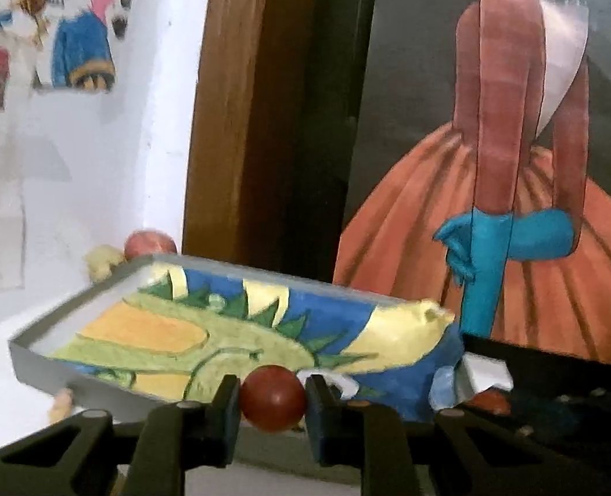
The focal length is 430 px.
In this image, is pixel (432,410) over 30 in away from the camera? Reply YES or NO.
NO
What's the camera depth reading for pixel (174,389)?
Estimated at 12.2 in.
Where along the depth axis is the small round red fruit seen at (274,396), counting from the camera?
5.5 in, roughly.
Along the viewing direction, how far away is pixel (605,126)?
Roughly 23.1 in.
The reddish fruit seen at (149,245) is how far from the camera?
I'd estimate 19.9 in.
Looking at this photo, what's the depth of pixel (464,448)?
Looks like 3.1 in.
